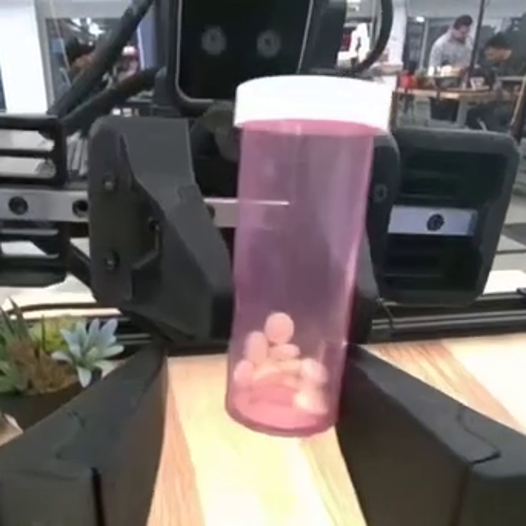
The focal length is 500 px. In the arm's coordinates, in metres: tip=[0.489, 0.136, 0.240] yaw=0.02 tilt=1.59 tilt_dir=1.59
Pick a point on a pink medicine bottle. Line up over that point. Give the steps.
Pink medicine bottle: pixel (309, 117)
Where the gripper would land: (249, 365)
Gap right in the picture ~ 0.009 m
Gap up in the picture ~ -0.012 m (as if seen from straight overhead; perspective puts the point's pixel above the landing spot)
Picture right, in the arm's axes = (cos(yaw), sin(yaw)) = (cos(0.02), sin(0.02)) = (1.000, 0.020)
Picture up, in the arm's axes = (-sin(yaw), cos(yaw)) = (-0.020, 1.000)
Move = gap right * picture right + gap up * picture up = 0.009 * (1.000, 0.020) + (-0.012) * (-0.020, 1.000) = (0.009, -0.012) m
New position = tip + move = (0.489, 0.136) + (0.009, -0.012) = (0.498, 0.124) m
Distance to move = sqrt(0.009**2 + (-0.012)**2) = 0.015 m
Lined up before the move (within 0.02 m)? 0.015 < 0.02, so yes
